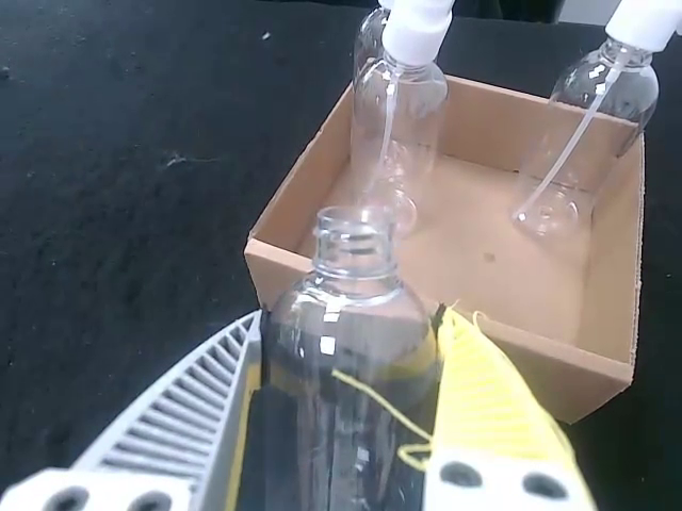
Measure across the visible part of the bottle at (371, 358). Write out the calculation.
True size: about 4.2 cm
Opposite edges: (263, 358), (436, 358)
Size in the image = 436 - 263 = 173 px
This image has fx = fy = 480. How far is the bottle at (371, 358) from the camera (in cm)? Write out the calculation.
Distance = focal length * true size / size in the image = 480 * 4.2 / 173 = 11.7 cm
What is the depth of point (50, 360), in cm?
24.2
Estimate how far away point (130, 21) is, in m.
0.445
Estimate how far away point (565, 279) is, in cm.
26.5
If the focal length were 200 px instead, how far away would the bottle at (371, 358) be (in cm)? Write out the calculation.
Distance = focal length * true size / size in the image = 200 * 4.2 / 173 = 4.9 cm
